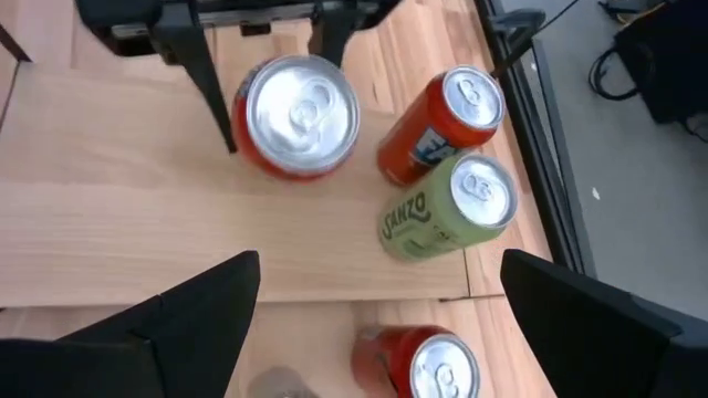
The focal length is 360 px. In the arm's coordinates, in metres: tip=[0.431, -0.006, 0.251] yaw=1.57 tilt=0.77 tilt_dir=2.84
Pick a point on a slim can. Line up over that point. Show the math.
Slim can: pixel (295, 105)
Where the gripper would land: (287, 313)
Error right in the image ≈ -0.027 m, ignoring height (the point only appears right of the landing spot because of the viewpoint)
Error up in the image ≈ 0.081 m
Image right, in the arm's axes = (cos(yaw), sin(yaw)) = (cos(1.57), sin(1.57)) = (0.001, 1.000)
Image up, in the arm's axes = (-sin(yaw), cos(yaw)) = (-1.000, 0.001)
Move = error right × image right + error up × image up = -0.027 × (0.001, 1.000) + 0.081 × (-1.000, 0.001) = (-0.081, -0.027) m
Goal = tip + move = (0.431, -0.006) + (-0.081, -0.027) = (0.350, -0.033) m
Distance to move = √((-0.081)² + (-0.027)²) = 0.085 m
Lined up before the move (within 0.02 m)? 0.085 ≥ 0.02, so no
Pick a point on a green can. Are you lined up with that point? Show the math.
Green can: pixel (454, 211)
Where the gripper would land: (287, 313)
Error right in the image ≈ 0.087 m
Error up in the image ≈ 0.057 m
Image right, in the arm's axes = (cos(yaw), sin(yaw)) = (cos(1.57), sin(1.57)) = (0.001, 1.000)
Image up, in the arm's axes = (-sin(yaw), cos(yaw)) = (-1.000, 0.001)
Move = error right × image right + error up × image up = 0.087 × (0.001, 1.000) + 0.057 × (-1.000, 0.001) = (-0.057, 0.087) m
Goal = tip + move = (0.431, -0.006) + (-0.057, 0.087) = (0.374, 0.081) m
Distance to move = √((-0.057)² + 0.087²) = 0.104 m
Lined up (within 0.02 m)? 0.104 ≥ 0.02, so no
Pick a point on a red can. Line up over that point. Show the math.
Red can: pixel (448, 122)
Where the gripper would land: (287, 313)
Error right in the image ≈ 0.090 m
Error up in the image ≈ 0.127 m
Image right, in the arm's axes = (cos(yaw), sin(yaw)) = (cos(1.57), sin(1.57)) = (0.001, 1.000)
Image up, in the arm's axes = (-sin(yaw), cos(yaw)) = (-1.000, 0.001)
Move = error right × image right + error up × image up = 0.090 × (0.001, 1.000) + 0.127 × (-1.000, 0.001) = (-0.127, 0.090) m
Goal = tip + move = (0.431, -0.006) + (-0.127, 0.090) = (0.304, 0.084) m
Distance to move = √((-0.127)² + 0.090²) = 0.156 m
Lined up before the move (within 0.02 m)? 0.156 ≥ 0.02, so no
